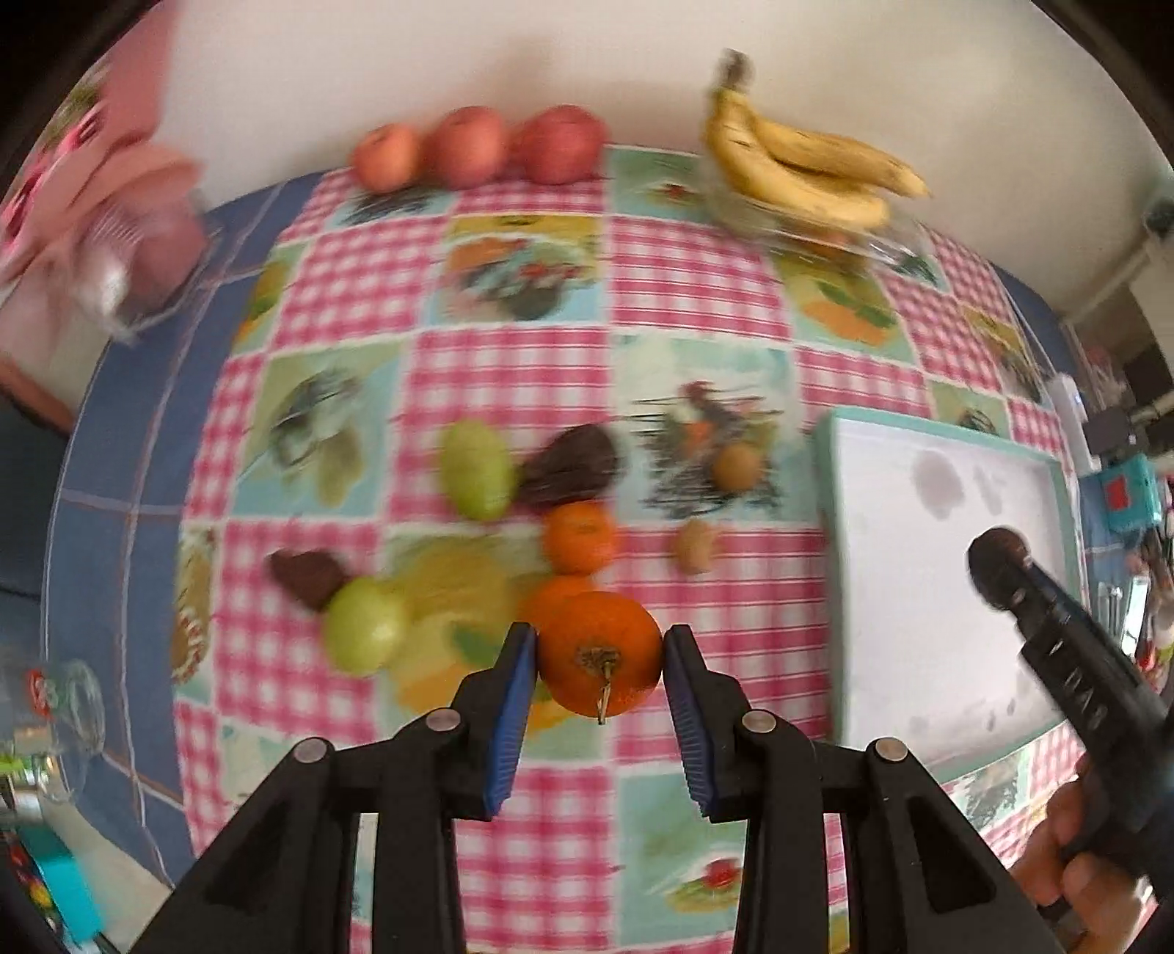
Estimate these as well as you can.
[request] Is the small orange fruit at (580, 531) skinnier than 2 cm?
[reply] No
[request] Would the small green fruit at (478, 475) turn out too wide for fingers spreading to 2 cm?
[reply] Yes
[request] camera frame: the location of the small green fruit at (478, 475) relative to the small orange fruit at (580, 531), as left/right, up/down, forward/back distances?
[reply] Left 4.8 cm, up 2.6 cm, back 0.1 cm
